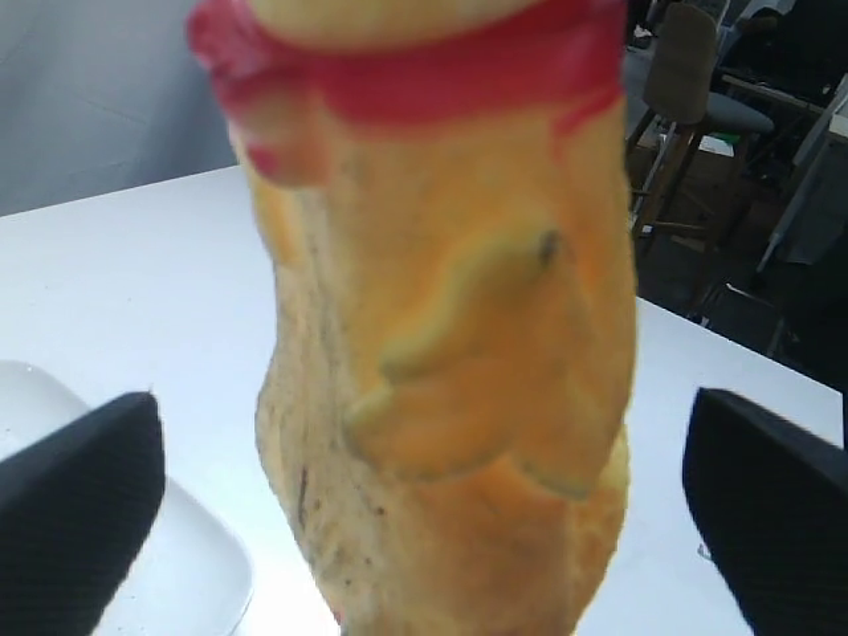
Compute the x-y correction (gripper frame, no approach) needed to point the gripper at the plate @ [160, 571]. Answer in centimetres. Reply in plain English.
Aligning the claw with the plate @ [160, 571] in the gripper's frame takes 13.1 centimetres left and 17.3 centimetres down.

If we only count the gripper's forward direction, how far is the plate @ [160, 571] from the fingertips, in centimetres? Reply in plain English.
Measured along the approach axis, the fingertips are short of the plate @ [160, 571] by 15.5 centimetres.

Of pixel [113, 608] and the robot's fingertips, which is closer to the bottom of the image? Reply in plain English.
Pixel [113, 608] is closer to the bottom edge than the robot's fingertips.

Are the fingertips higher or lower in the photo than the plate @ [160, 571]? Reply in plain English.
The fingertips are higher in the photo.

